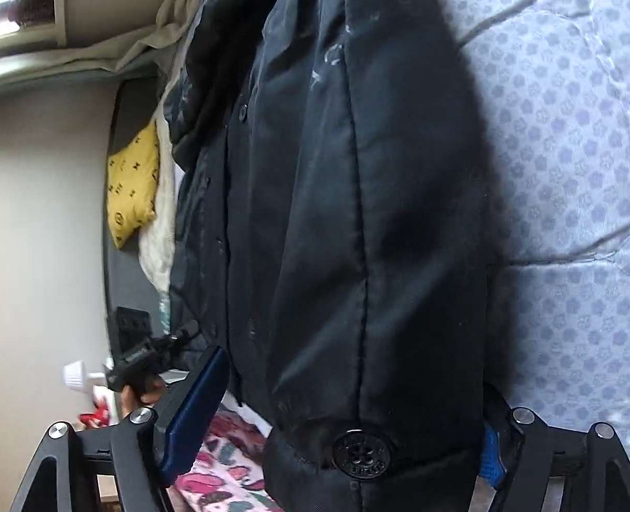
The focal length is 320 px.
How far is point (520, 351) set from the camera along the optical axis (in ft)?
0.237

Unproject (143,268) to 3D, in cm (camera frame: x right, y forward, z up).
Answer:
(-58.3, 97.3, -3.8)

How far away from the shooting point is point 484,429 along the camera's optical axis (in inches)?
2.59

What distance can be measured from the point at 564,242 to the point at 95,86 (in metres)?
1.595

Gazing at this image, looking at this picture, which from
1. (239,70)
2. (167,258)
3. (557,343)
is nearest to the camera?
(557,343)

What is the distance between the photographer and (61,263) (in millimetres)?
915

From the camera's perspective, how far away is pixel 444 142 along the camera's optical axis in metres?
0.066

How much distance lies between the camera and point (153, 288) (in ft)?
3.459

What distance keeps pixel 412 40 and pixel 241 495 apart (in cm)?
45.4

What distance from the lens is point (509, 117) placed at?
0.070 metres

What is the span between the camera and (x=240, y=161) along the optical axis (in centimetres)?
22.5

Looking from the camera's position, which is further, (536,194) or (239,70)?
(239,70)

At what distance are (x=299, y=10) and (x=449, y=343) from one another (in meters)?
0.138

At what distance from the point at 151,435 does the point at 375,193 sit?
0.081 m

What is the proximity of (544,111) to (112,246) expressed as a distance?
124.3cm

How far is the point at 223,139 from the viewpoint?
0.287m

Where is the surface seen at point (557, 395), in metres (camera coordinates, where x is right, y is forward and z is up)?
(0.064, 0.060, -0.037)

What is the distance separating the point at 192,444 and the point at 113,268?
1.168 meters

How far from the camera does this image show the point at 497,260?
0.261ft

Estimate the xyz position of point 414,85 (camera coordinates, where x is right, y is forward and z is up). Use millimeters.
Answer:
(23, 66, 41)

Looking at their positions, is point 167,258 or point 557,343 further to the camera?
point 167,258

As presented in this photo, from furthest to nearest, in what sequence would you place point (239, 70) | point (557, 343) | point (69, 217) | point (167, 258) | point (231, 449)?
point (69, 217) > point (167, 258) > point (231, 449) > point (239, 70) > point (557, 343)
